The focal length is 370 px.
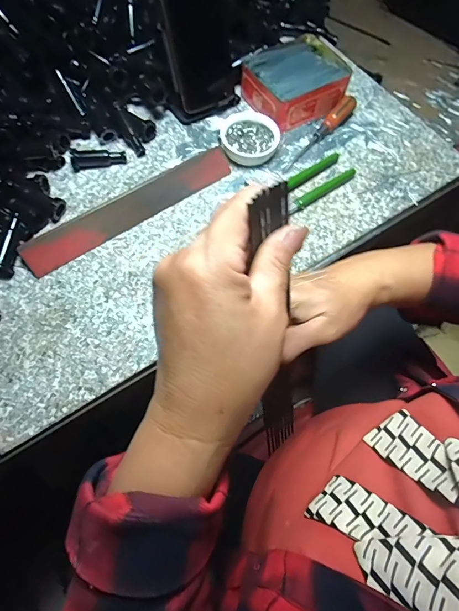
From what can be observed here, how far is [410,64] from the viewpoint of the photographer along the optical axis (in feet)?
2.023

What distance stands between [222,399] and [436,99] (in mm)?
648

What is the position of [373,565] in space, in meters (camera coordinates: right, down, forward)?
(0.081, 0.147, 0.207)

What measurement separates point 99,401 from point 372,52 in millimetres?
684

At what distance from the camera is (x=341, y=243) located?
432 millimetres

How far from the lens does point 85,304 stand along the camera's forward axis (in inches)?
15.28

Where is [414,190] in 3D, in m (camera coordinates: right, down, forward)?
(0.236, -0.147, 0.468)

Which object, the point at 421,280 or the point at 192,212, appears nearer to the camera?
the point at 421,280

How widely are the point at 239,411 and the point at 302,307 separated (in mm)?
140

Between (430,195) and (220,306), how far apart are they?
1.412 ft

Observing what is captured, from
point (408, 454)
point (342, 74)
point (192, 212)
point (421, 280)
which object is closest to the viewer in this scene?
point (408, 454)

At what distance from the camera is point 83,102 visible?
479 mm

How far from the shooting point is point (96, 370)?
0.359 meters

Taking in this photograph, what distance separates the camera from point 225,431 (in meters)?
0.169

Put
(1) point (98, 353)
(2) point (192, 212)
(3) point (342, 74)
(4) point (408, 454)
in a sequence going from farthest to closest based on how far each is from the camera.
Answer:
(3) point (342, 74) > (2) point (192, 212) > (1) point (98, 353) > (4) point (408, 454)

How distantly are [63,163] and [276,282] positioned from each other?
1.302 ft

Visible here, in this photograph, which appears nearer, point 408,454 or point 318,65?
point 408,454

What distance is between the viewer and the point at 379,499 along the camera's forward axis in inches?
9.77

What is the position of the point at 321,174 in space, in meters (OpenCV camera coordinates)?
(0.119, -0.170, 0.474)

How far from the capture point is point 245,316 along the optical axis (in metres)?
0.163

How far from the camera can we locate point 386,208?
17.89 inches

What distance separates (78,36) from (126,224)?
0.248 metres

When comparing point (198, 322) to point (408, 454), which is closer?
point (198, 322)
